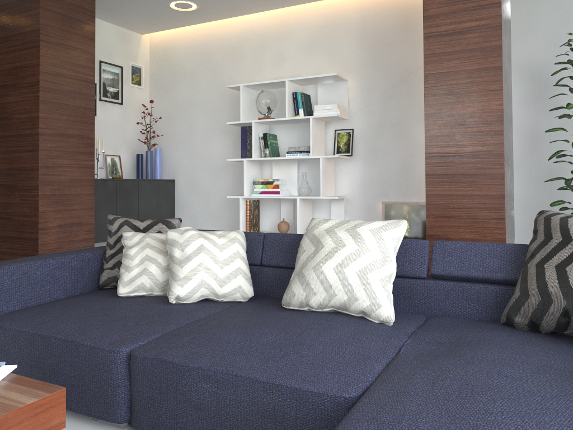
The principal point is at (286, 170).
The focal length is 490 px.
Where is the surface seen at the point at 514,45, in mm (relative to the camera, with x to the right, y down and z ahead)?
(1764, -968, 3823)

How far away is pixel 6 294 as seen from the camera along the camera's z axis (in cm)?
219

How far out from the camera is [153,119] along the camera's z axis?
5.64 m

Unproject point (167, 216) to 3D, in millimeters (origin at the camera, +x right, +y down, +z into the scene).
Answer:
(-1281, 490, 5326)

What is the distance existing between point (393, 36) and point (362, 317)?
3067mm

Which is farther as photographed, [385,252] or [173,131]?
[173,131]

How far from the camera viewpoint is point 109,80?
5150 mm

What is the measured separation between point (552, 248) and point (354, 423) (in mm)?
1087

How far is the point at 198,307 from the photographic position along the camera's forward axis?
221cm

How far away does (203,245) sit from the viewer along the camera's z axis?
2347mm

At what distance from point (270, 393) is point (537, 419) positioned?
690 mm

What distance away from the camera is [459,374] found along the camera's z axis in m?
1.34

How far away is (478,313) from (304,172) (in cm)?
289

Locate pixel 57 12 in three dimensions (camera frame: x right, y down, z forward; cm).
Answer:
(-190, -132, 411)

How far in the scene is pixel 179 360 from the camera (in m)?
1.58

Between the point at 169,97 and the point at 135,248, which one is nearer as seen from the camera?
the point at 135,248

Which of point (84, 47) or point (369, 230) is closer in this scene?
point (369, 230)

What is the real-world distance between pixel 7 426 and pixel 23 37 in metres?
3.70

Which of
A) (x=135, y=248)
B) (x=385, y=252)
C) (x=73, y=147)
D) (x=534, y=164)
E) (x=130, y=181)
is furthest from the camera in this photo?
(x=130, y=181)

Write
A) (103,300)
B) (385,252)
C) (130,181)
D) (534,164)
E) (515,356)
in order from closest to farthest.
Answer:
(515,356) < (385,252) < (103,300) < (534,164) < (130,181)

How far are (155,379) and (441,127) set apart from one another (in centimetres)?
220

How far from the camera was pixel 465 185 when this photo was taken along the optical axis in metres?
2.98

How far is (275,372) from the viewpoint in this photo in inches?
57.7
